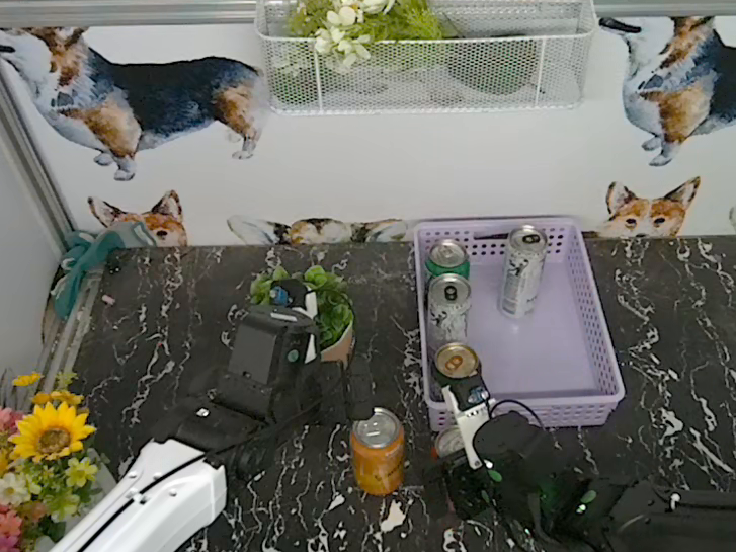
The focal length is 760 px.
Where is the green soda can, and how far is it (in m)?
(446, 255), 1.074 m
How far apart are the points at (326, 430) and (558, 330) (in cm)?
39.3
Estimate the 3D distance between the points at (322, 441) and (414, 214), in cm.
42.0
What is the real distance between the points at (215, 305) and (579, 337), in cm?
55.7
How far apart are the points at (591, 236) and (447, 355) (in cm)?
45.3
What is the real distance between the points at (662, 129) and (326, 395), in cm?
69.2
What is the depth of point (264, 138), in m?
1.124
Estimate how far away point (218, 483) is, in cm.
55.4
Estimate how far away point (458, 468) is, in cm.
79.6
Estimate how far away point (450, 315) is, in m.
0.986
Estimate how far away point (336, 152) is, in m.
1.136
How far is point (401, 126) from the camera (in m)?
1.115
